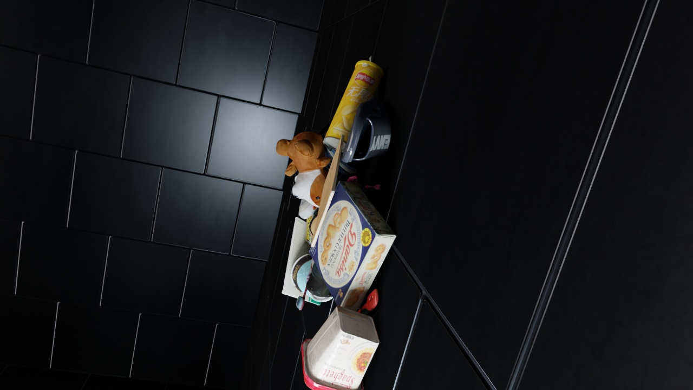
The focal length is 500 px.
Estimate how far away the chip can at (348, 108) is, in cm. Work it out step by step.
Edges: (371, 58), (332, 148)
True size across the view ≈ 22.9 cm
Size in pixels = √((371 - 332)² + (148 - 58)²) = 98 px
Depth = focal length · true size / size in pixels = 500 · 22.9 / 98 = 116.8 cm
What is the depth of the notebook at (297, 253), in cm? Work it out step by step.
Edges: (304, 220), (290, 297)
True size across the view ≈ 21.3 cm
Size in pixels = √((304 - 290)² + (297 - 220)²) = 78 px
Depth = focal length · true size / size in pixels = 500 · 21.3 / 78 = 136.5 cm
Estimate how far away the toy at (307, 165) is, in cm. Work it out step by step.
Edges: (292, 137), (318, 207)
True size across the view ≈ 17.7 cm
Size in pixels = √((318 - 292)² + (207 - 137)²) = 75 px
Depth = focal length · true size / size in pixels = 500 · 17.7 / 75 = 118.0 cm
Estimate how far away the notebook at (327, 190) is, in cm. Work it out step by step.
Edges: (343, 146), (310, 243)
True size across the view ≈ 20.9 cm
Size in pixels = √((343 - 310)² + (243 - 146)²) = 102 px
Depth = focal length · true size / size in pixels = 500 · 20.9 / 102 = 102.5 cm
